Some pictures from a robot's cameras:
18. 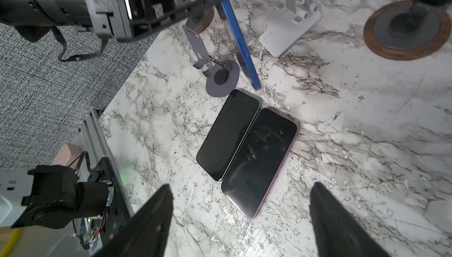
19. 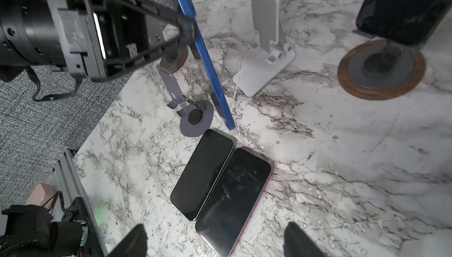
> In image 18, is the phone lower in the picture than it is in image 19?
no
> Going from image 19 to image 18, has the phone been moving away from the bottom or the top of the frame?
the bottom
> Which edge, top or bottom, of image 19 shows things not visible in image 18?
top
